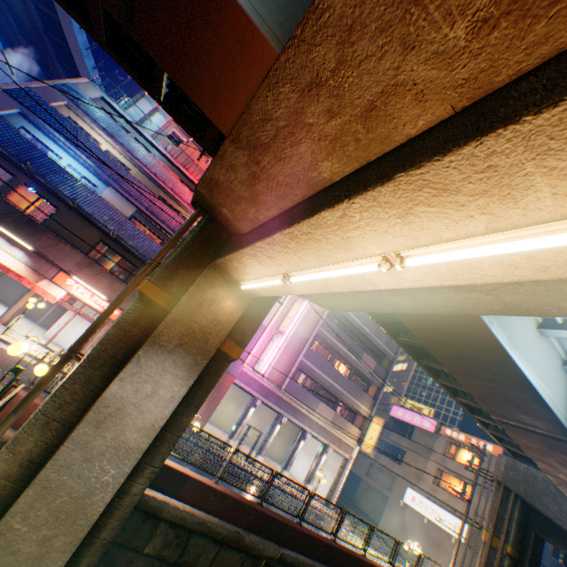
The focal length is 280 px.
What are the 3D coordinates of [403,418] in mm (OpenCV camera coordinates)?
(15006, 16888, 35438)

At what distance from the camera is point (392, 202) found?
273 cm

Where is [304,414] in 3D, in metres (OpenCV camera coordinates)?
(1.78, 11.16, 24.20)

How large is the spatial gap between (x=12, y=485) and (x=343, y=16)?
30.0 ft

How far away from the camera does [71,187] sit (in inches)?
664

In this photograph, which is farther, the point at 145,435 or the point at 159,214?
the point at 159,214

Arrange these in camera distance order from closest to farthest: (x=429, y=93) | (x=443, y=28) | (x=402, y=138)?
(x=443, y=28), (x=429, y=93), (x=402, y=138)

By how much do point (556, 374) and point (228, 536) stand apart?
1124 cm

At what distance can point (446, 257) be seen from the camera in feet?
9.02

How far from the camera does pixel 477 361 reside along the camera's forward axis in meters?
7.16

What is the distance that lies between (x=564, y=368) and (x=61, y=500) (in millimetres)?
12210

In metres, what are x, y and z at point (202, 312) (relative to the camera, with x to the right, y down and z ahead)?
(-2.09, 0.74, 7.30)

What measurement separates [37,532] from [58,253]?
1458 cm

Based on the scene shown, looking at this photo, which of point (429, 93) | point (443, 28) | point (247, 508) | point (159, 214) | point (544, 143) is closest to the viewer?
point (544, 143)

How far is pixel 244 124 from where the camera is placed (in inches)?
150

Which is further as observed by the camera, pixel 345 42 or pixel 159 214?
pixel 159 214

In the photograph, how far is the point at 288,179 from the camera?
4223mm

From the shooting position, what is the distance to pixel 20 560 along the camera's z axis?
5328 millimetres

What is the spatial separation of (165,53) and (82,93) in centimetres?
2373

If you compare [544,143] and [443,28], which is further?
[443,28]

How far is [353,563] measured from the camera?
12734mm

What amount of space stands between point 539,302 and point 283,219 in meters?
3.60

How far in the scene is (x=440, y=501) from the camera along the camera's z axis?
27625 mm
